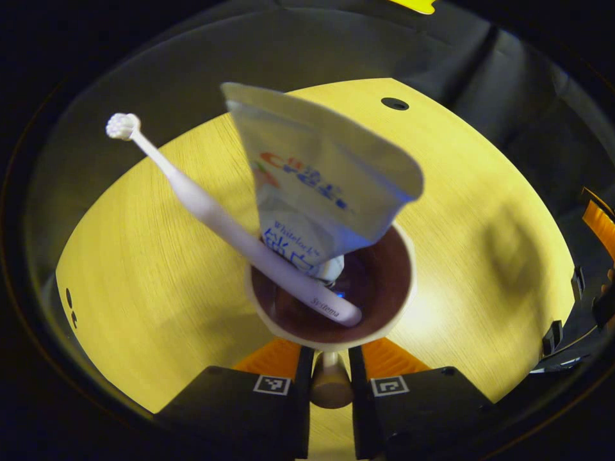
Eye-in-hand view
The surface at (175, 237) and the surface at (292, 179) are 9 in apart.
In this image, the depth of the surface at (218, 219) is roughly 3 in.
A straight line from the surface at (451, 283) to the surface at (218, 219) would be 9 in long.
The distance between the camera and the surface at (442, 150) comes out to 10 in.
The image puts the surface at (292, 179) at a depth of 2 in.
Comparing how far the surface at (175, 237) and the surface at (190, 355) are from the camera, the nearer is the surface at (190, 355).
